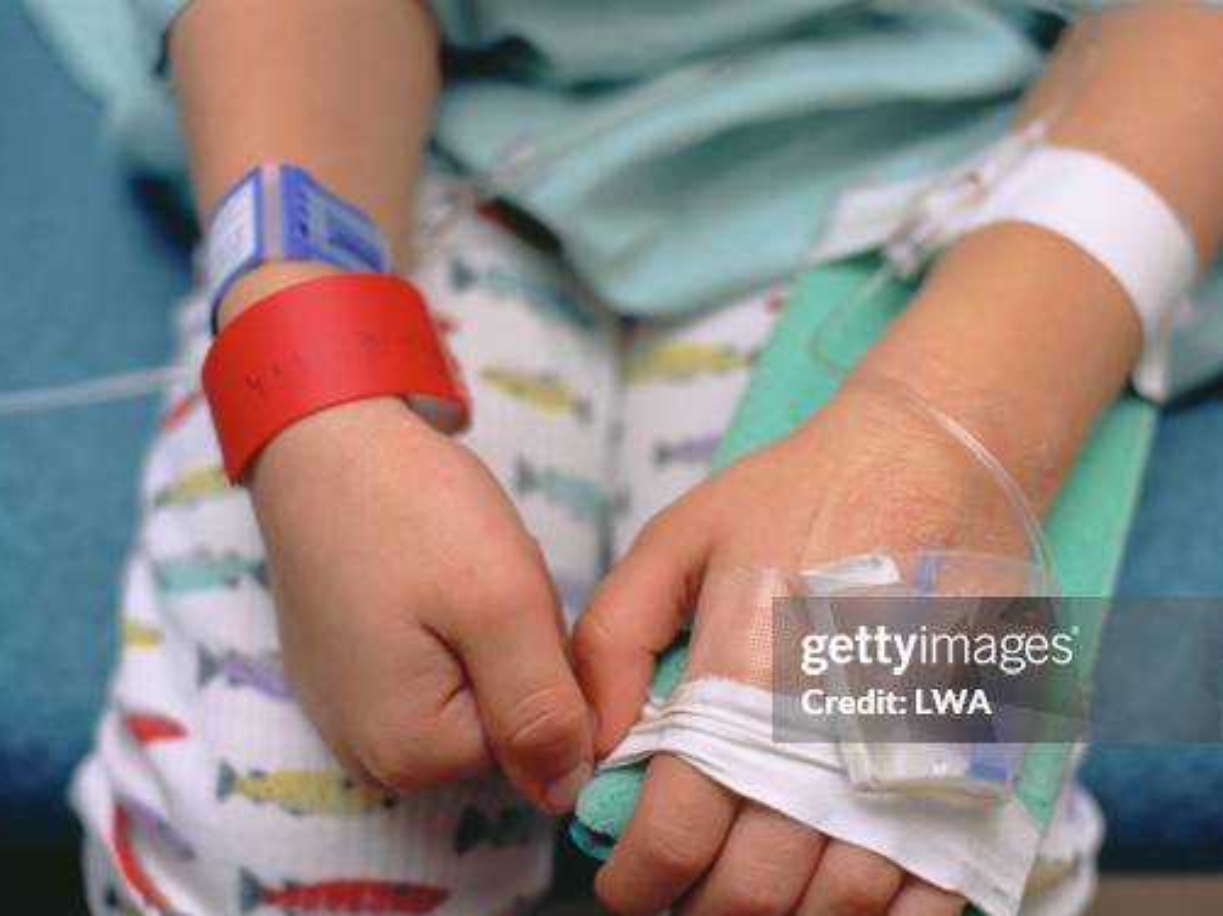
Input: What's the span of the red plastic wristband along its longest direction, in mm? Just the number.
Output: 49
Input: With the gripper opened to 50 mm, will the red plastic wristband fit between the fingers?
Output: yes
